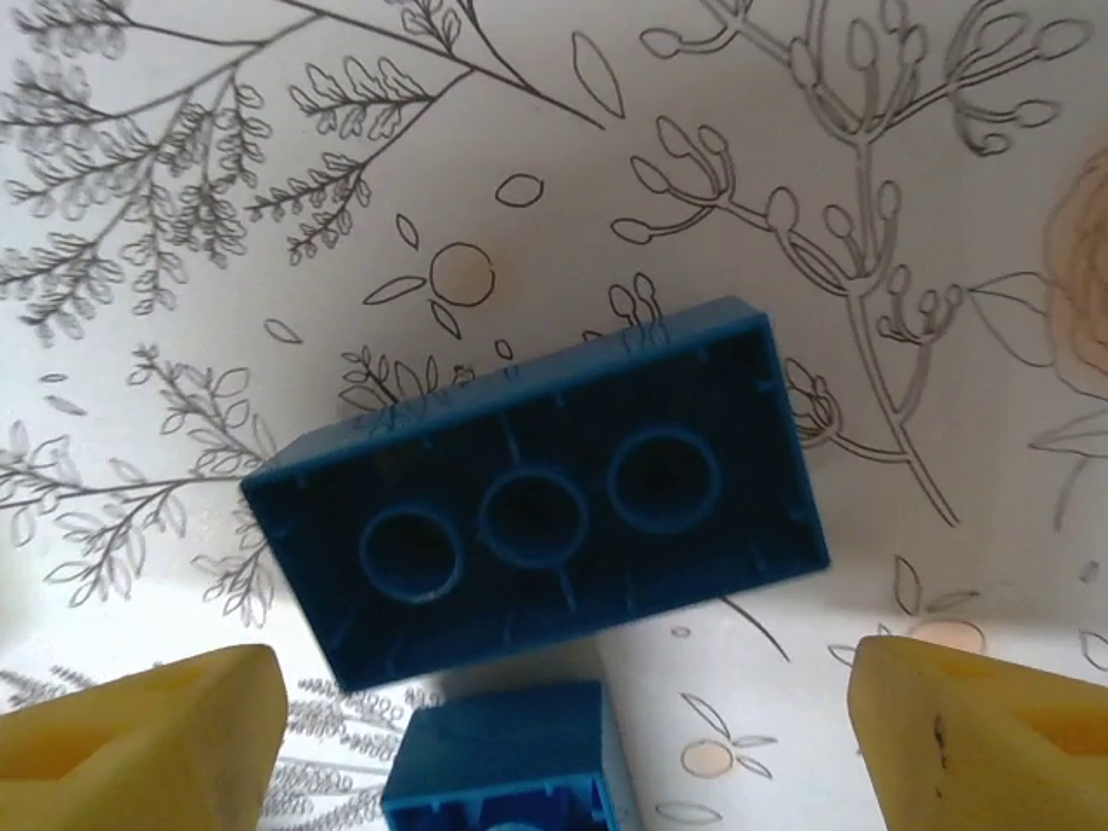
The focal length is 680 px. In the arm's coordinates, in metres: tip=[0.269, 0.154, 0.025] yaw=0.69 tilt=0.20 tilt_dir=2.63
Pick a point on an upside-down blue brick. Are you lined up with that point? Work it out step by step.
Upside-down blue brick: pixel (535, 504)
Going straight down, the gripper lands at: (572, 613)
Offset right in the picture: about -0.004 m
Offset up in the picture: about 0.025 m
Picture right, in the arm's axes = (cos(yaw), sin(yaw)) = (cos(0.69), sin(0.69)) = (0.771, 0.637)
Picture up, in the arm's axes = (-sin(yaw), cos(yaw)) = (-0.637, 0.771)
Move = offset right * picture right + offset up * picture up = -0.004 * (0.771, 0.637) + 0.025 * (-0.637, 0.771) = (-0.019, 0.017) m
Target = tip + move = (0.269, 0.154) + (-0.019, 0.017) = (0.250, 0.171) m
Distance to move = sqrt((-0.019)^2 + 0.017^2) = 0.025 m
Lined up (within 0.02 m)? 0.025 >= 0.02, so no
